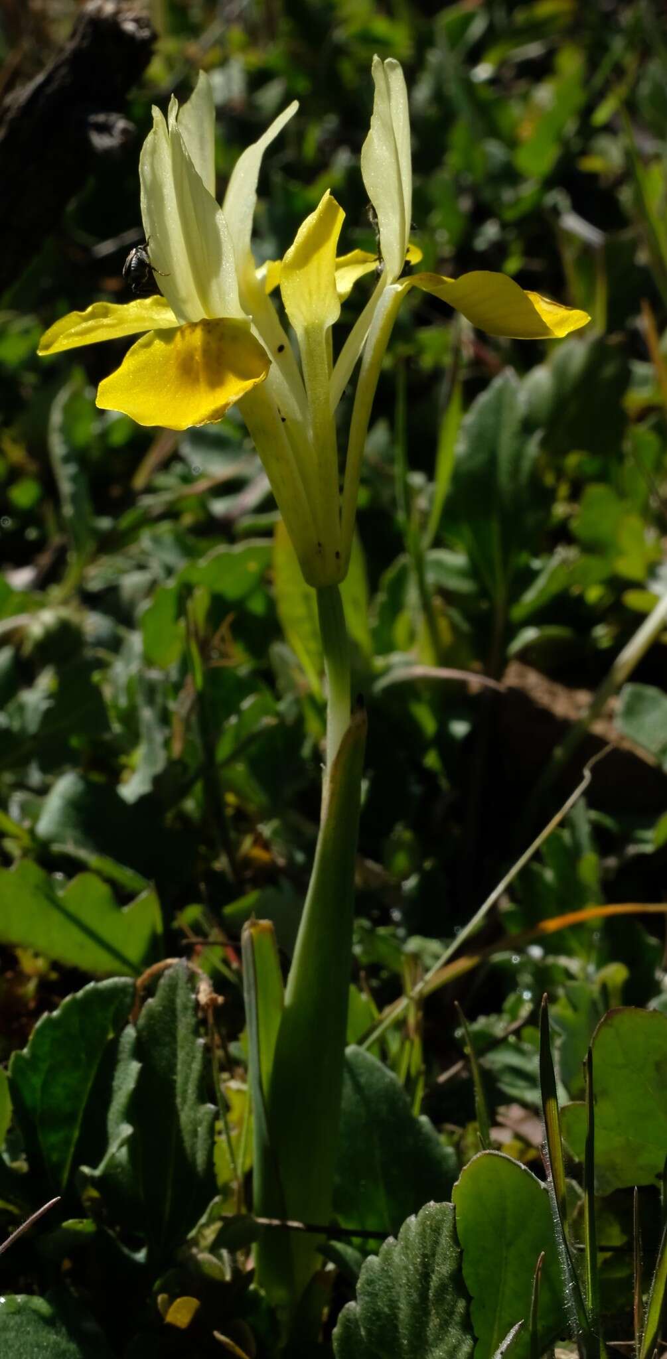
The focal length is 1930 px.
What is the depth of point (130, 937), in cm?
26.9
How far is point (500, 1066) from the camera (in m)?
0.26
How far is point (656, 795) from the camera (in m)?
0.32
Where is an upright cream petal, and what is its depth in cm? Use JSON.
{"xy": [389, 163], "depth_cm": 20.3}
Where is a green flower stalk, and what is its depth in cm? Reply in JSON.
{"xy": [306, 466], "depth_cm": 20.9}
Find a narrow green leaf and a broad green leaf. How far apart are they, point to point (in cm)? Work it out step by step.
Narrow green leaf: pixel (263, 1054), depth ≈ 21.9 cm
Broad green leaf: pixel (171, 1115), depth ≈ 22.8 cm
Difference in the image plane ≈ 1.4 cm
Depth difference = 22.8 − 21.9 = 0.9 cm
Straight-line distance = √(difference in the image plane² + depth difference²) = √(1.4² + 0.9²) = 1.7 cm
